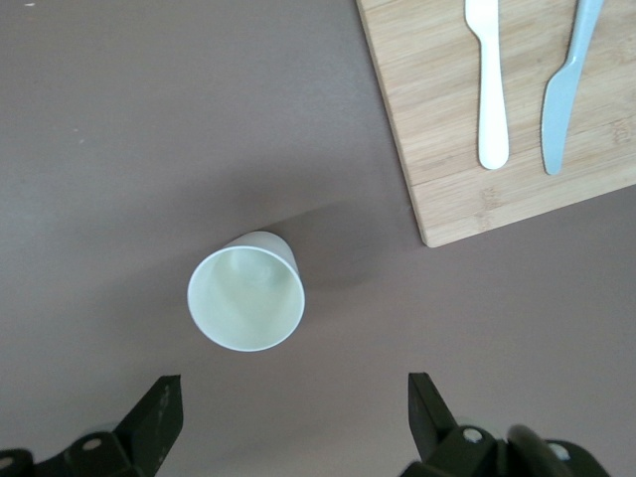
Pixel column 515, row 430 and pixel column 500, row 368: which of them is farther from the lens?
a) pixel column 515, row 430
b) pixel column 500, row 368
b)

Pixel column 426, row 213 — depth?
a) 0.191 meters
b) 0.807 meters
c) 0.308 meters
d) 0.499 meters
c)

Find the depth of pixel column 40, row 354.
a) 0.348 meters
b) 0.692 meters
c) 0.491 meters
a)

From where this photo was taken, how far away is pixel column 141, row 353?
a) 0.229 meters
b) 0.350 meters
b)

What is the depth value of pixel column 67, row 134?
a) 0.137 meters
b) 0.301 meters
b)

